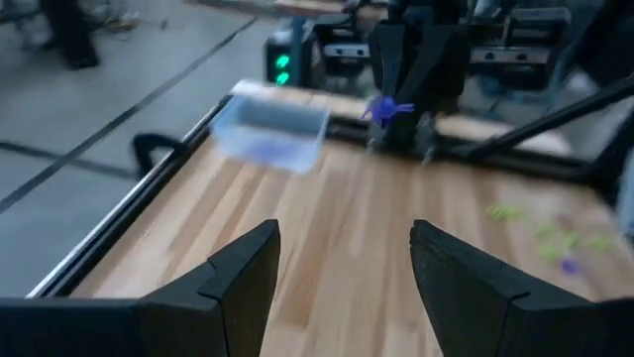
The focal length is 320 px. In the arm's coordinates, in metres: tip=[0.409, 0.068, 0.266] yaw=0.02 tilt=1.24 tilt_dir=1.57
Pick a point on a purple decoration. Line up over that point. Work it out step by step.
Purple decoration: at (383, 108)
Spot straight below the gripper: below the image
Error right in the image ≈ 0.036 m
Error up in the image ≈ 0.129 m
Image right, in the arm's axes = (cos(yaw), sin(yaw)) = (cos(0.02), sin(0.02)) = (1.000, 0.020)
Image up, in the arm's axes = (-sin(yaw), cos(yaw)) = (-0.020, 1.000)
Move = error right * image right + error up * image up = 0.036 * (1.000, 0.020) + 0.129 * (-0.020, 1.000) = (0.033, 0.130) m
Target = tip + move = (0.409, 0.068) + (0.033, 0.130) = (0.442, 0.198) m
Distance to move = sqrt(0.033^2 + 0.130^2) = 0.134 m
Already lined up (within 0.02 m)? 0.134 >= 0.02, so no
